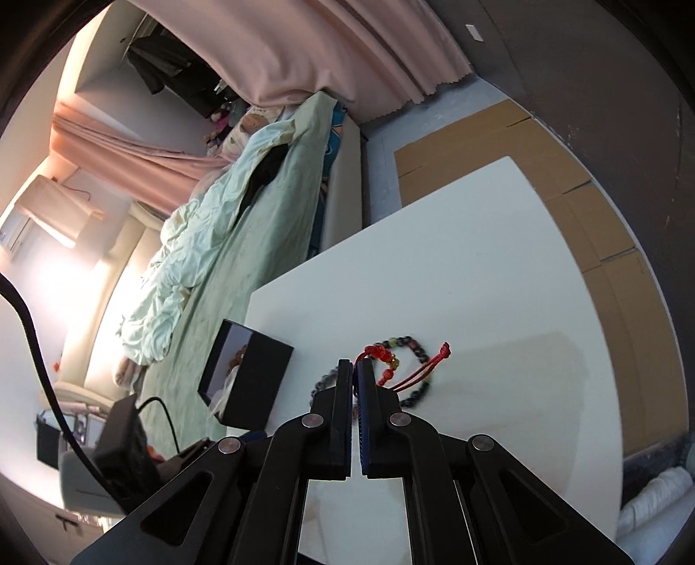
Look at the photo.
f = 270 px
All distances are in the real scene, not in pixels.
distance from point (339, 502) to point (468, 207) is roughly 0.287 meters
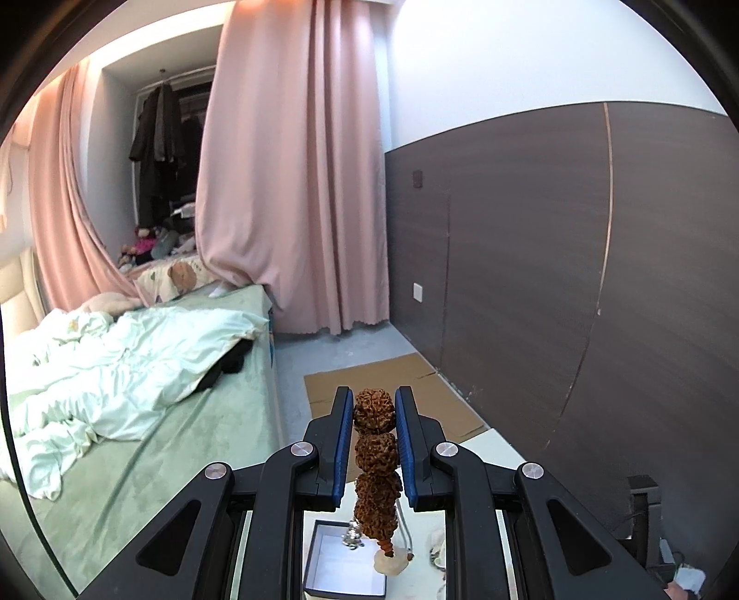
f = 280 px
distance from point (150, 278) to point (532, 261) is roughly 1.996 meters
